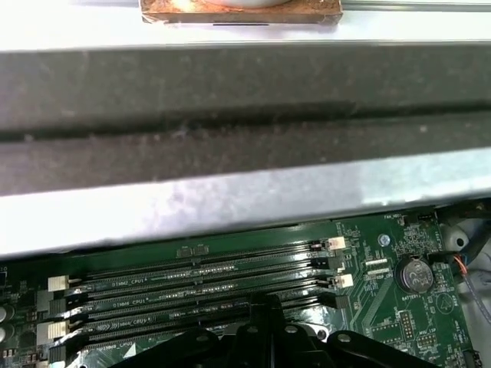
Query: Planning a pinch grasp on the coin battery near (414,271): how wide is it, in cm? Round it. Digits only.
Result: 2
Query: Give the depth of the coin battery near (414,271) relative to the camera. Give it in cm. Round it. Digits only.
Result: 18
